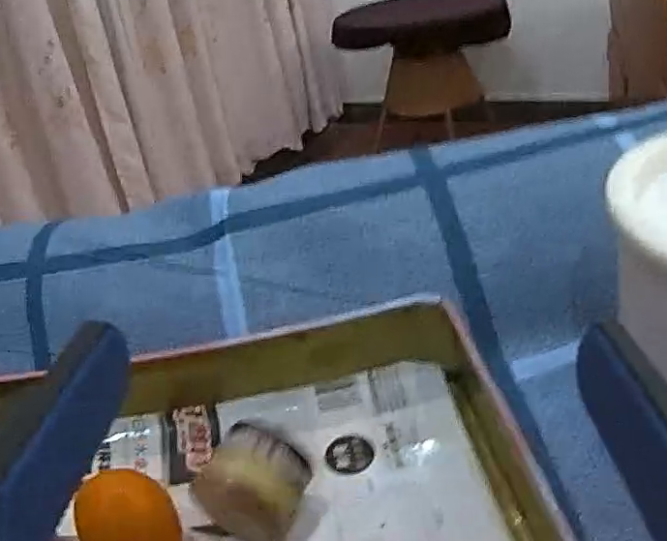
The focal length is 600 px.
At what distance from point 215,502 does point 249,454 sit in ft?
0.072

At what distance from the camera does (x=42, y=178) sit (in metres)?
1.310

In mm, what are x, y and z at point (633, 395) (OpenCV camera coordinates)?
(49, 22, 88)

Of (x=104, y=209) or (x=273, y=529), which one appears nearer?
(x=273, y=529)

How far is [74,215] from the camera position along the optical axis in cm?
139.0

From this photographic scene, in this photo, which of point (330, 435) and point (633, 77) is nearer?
point (330, 435)

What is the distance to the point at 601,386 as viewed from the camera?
10.0 centimetres

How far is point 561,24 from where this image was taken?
6.807ft

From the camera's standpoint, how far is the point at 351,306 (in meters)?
0.257

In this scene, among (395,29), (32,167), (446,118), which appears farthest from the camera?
(446,118)

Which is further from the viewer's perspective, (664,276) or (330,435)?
(330,435)

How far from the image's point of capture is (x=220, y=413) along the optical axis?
23.8 centimetres

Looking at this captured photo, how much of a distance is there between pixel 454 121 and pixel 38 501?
2058 mm

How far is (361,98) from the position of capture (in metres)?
2.528

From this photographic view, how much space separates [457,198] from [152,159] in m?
1.464

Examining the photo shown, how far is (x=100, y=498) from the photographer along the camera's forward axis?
168 millimetres

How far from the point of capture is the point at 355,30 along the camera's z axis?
1.797m

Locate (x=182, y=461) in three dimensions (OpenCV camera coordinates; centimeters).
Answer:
(-6.0, 7.8, 22.6)

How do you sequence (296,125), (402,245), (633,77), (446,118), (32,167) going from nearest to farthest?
(402,245) → (32,167) → (633,77) → (446,118) → (296,125)

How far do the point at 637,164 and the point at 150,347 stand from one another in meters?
0.214

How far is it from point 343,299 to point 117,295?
108mm

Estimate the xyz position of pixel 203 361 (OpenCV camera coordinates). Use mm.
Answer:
(-50, 36, 225)

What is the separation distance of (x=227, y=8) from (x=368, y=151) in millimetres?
745
